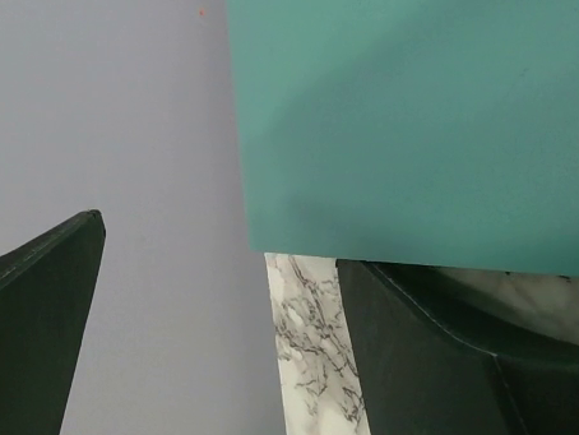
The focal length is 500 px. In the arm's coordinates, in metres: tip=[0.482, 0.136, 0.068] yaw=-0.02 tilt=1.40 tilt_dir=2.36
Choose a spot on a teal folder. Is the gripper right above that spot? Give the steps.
Teal folder: at (435, 31)
Where the gripper would land: (309, 246)
Error right in the picture ~ 0.047 m
Error up in the picture ~ 0.057 m
Picture right, in the arm's axes = (cos(yaw), sin(yaw)) = (cos(-0.02), sin(-0.02)) = (1.000, -0.020)
Picture up, in the arm's axes = (-sin(yaw), cos(yaw)) = (0.020, 1.000)
Move = error right * picture right + error up * picture up = 0.047 * (1.000, -0.020) + 0.057 * (0.020, 1.000) = (0.048, 0.056) m
Target = tip + move = (0.482, 0.136) + (0.048, 0.056) = (0.530, 0.192) m
Distance to move = sqrt(0.048**2 + 0.056**2) = 0.074 m
Lined up (within 0.02 m)? 0.074 >= 0.02, so no
